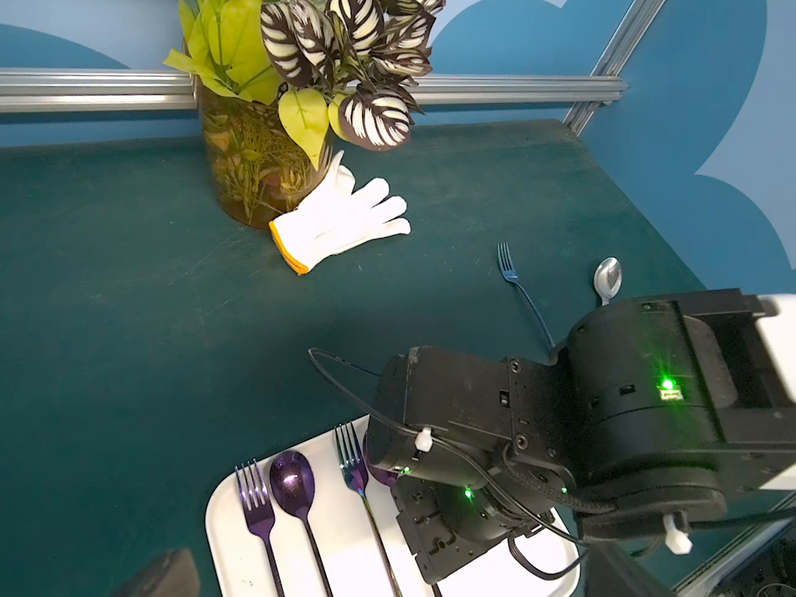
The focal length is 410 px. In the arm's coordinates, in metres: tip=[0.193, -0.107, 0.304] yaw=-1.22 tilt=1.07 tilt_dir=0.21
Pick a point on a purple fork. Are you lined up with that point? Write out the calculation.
Purple fork: at (251, 484)
Where the gripper would land, going straight down: (303, 590)
Offset right in the image: about -0.053 m
Offset up in the image: about 0.073 m
Image right, in the arm's axes = (cos(yaw), sin(yaw)) = (cos(-1.22), sin(-1.22)) = (0.344, -0.939)
Image up, in the arm's axes = (-sin(yaw), cos(yaw)) = (0.939, 0.344)
Move = offset right * image right + offset up * image up = -0.053 * (0.344, -0.939) + 0.073 * (0.939, 0.344) = (0.050, 0.075) m
Target = tip + move = (0.193, -0.107) + (0.050, 0.075) = (0.243, -0.032) m
Length of the move = sqrt(0.050^2 + 0.075^2) = 0.090 m
Lined up (within 0.02 m)? 0.090 >= 0.02, so no
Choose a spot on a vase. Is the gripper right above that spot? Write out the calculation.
Vase: at (263, 173)
Where the gripper would land, going straight down: (303, 590)
Offset right in the image: about -0.090 m
Offset up in the image: about 0.364 m
Image right, in the arm's axes = (cos(yaw), sin(yaw)) = (cos(-1.22), sin(-1.22)) = (0.344, -0.939)
Image up, in the arm's axes = (-sin(yaw), cos(yaw)) = (0.939, 0.344)
Move = offset right * image right + offset up * image up = -0.090 * (0.344, -0.939) + 0.364 * (0.939, 0.344) = (0.311, 0.210) m
Target = tip + move = (0.193, -0.107) + (0.311, 0.210) = (0.504, 0.103) m
Length of the move = sqrt(0.311^2 + 0.210^2) = 0.375 m
Lined up (within 0.02 m)? 0.375 >= 0.02, so no
